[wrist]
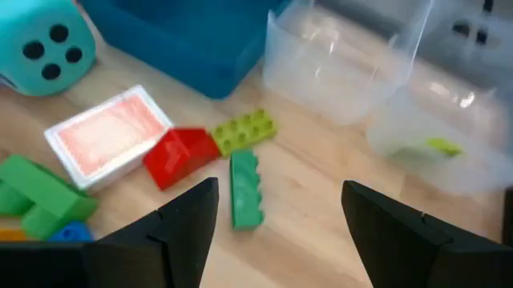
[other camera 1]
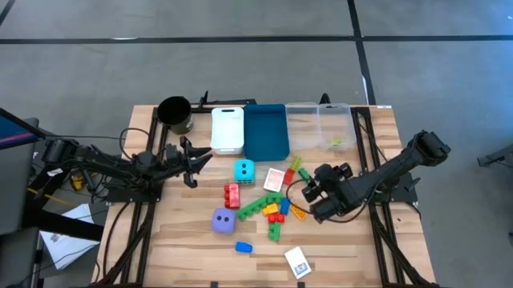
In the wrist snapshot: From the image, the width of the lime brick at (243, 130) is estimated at 0.034 m.
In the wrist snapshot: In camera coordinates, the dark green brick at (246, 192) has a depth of 0.210 m.
